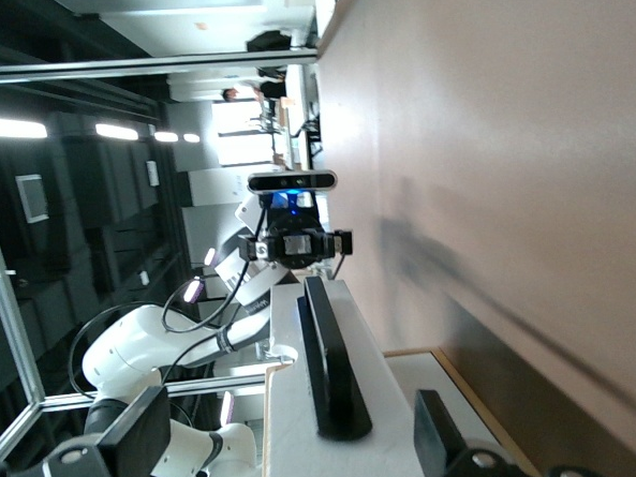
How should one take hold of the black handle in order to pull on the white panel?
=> Grip it firmly around its middle.
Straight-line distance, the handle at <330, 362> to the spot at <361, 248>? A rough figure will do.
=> ~67 centimetres.
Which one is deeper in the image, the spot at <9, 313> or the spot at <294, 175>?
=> The spot at <9, 313>.
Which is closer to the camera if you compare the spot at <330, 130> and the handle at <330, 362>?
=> The handle at <330, 362>.
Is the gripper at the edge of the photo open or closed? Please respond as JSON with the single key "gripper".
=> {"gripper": "open"}
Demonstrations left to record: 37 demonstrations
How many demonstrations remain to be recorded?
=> 37 demonstrations
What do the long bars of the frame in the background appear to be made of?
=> The bars appear to be made of silver-coloured metal.
